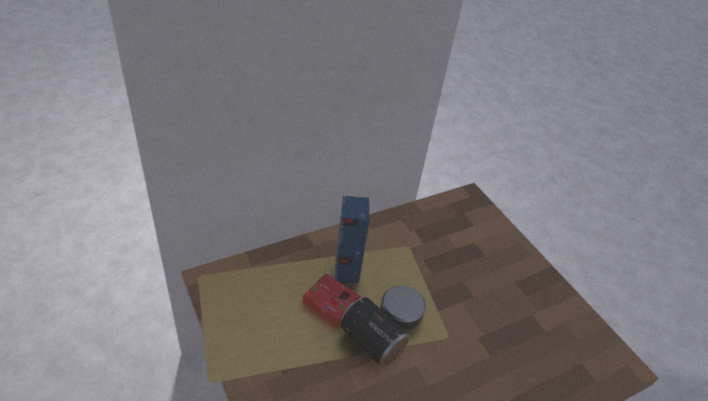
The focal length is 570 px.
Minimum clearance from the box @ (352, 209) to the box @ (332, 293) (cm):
0.9
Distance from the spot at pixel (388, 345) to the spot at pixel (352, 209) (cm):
24.8
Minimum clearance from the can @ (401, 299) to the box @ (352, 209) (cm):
6.2
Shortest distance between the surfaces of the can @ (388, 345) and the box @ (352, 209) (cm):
7.3
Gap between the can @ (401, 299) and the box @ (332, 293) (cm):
4.0
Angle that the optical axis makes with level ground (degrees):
43
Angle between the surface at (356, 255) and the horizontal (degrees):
90
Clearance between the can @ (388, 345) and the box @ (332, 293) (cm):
1.0
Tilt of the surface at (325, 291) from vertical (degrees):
90
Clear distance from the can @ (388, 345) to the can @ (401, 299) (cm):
1.2
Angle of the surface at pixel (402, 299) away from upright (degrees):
90
